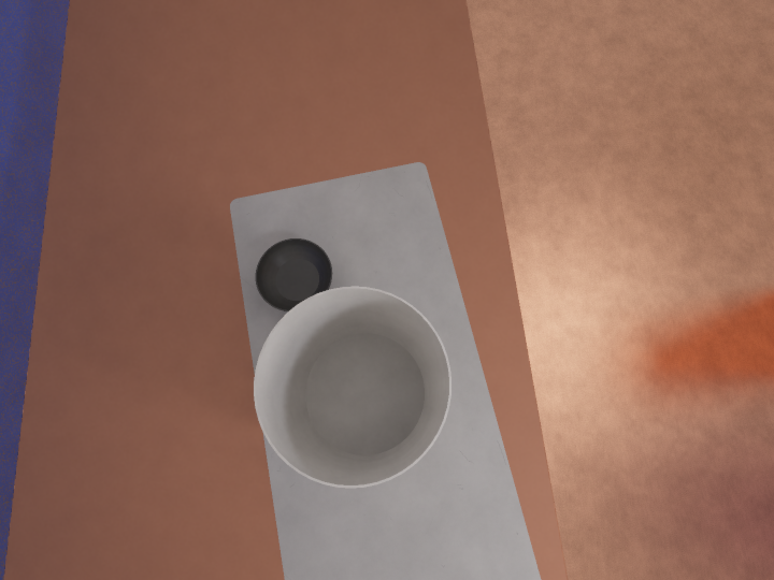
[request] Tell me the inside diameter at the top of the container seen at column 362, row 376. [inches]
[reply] 5
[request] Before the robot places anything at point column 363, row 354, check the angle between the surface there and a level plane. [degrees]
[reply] 0
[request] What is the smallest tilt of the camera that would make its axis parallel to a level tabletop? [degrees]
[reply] 75
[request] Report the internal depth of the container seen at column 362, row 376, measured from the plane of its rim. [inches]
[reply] 8
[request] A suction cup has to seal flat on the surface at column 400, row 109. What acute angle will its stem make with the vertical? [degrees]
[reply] 0
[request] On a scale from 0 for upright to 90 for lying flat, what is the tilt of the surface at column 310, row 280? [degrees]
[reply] 90
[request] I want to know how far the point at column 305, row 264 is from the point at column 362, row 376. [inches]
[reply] 6
